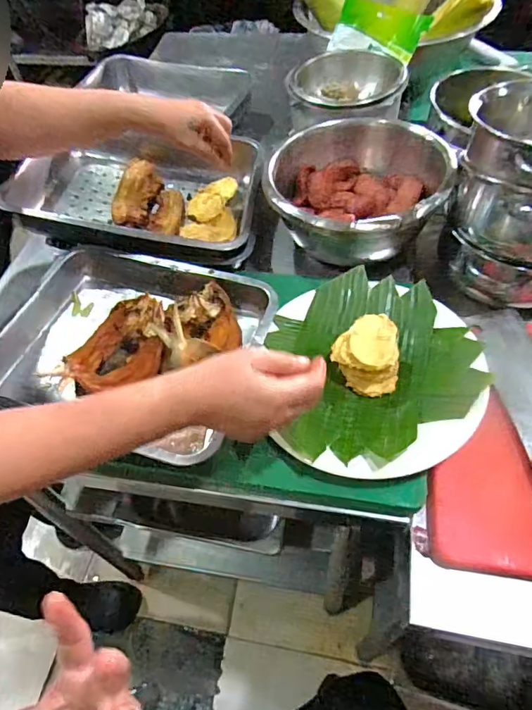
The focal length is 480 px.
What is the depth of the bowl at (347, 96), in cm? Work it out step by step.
Opposite edges: (288, 95), (408, 79)
Real span ≈ 19.8 cm
Span in pixels = √((408 − 288)² + (95 − 79)²) = 121 px
Distance from the camera = focal length × real span ÷ span in pixels = 480 × 19.8 ÷ 121 = 78.5 cm
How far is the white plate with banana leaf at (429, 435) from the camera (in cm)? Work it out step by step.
Opposite edges: (269, 434), (474, 434)
Real span ≈ 22.6 cm
Span in pixels = 474 − 269 = 205 px
Distance from the camera = focal length × real span ÷ span in pixels = 480 × 22.6 ÷ 205 = 52.9 cm
